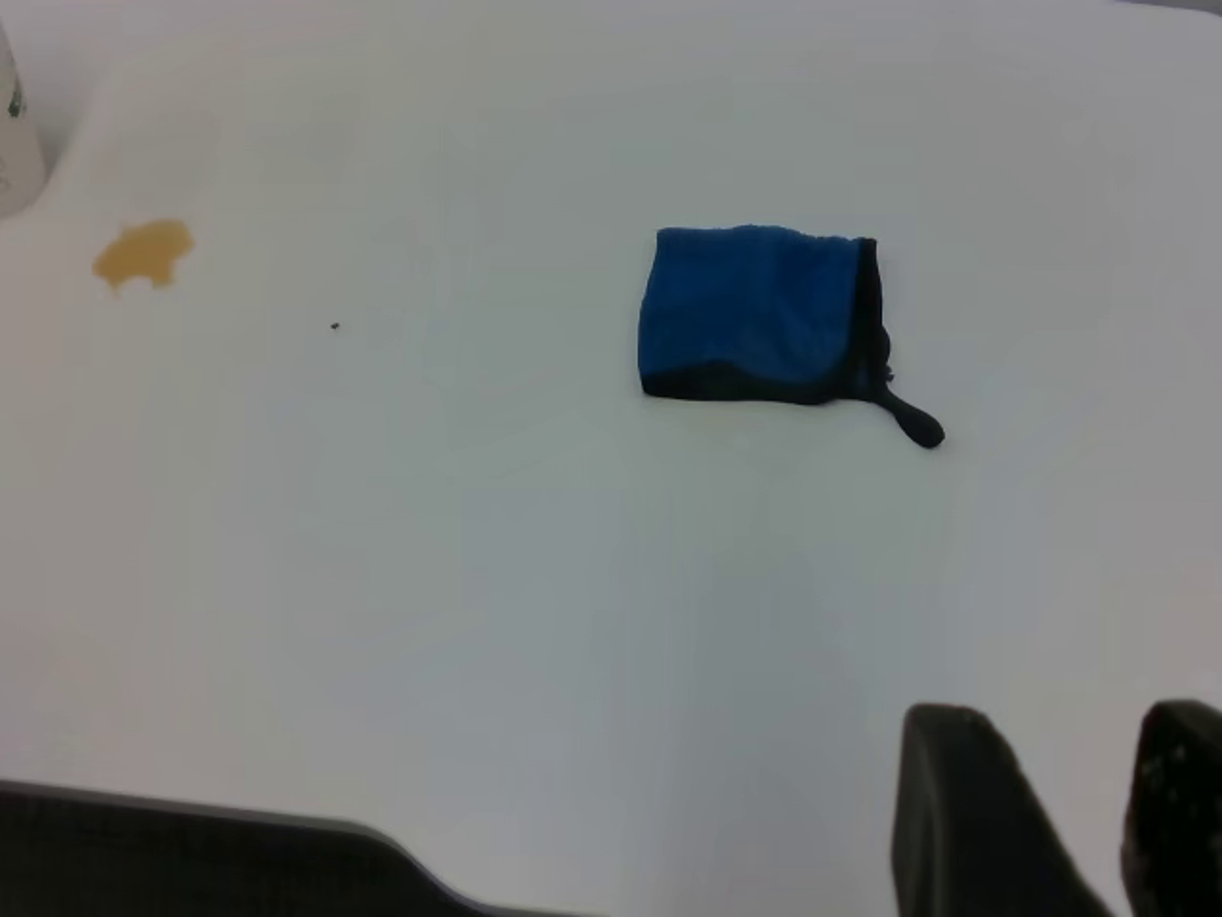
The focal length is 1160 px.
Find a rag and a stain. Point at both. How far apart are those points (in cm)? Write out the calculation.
Rag: pixel (768, 319), depth: about 58.6 cm
Stain: pixel (144, 255), depth: about 62.0 cm
Difference across the image: about 32.8 cm
Depth difference = 62.0 - 58.6 = 3.4 cm
Total distance = sqrt(difference across the image^2 + depth difference^2) = sqrt(32.8^2 + 3.4^2) = 33.0 cm
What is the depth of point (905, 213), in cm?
64.8
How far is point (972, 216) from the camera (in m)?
0.649
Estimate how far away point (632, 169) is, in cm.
66.3
